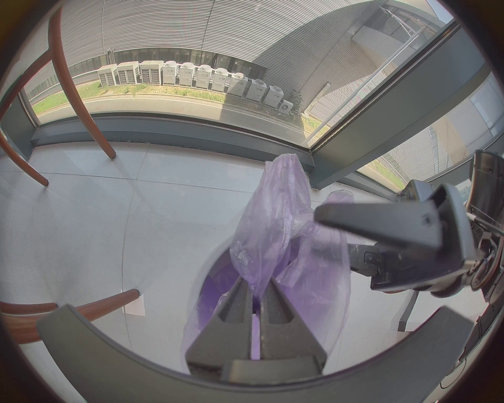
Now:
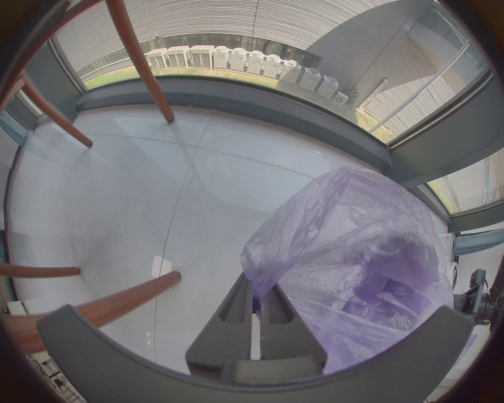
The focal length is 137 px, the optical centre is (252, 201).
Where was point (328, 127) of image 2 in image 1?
[248, 145]
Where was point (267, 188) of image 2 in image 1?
[198, 207]
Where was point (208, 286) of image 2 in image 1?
[163, 298]
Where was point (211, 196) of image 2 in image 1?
[152, 221]
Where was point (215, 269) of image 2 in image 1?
[166, 282]
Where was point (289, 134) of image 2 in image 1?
[216, 156]
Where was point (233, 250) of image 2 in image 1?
[177, 264]
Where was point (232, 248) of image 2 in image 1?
[176, 262]
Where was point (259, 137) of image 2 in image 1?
[188, 163]
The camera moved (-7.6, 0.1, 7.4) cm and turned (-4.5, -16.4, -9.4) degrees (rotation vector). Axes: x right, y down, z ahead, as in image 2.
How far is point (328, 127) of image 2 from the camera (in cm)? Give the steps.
Match in image 1: (248, 145)
Lens distortion: too large to triangulate
Depth by eye ≈ 33.3 cm
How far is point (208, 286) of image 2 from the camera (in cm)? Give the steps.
Match in image 1: (163, 298)
Lens distortion: too large to triangulate
Depth by eye ≈ 26.1 cm
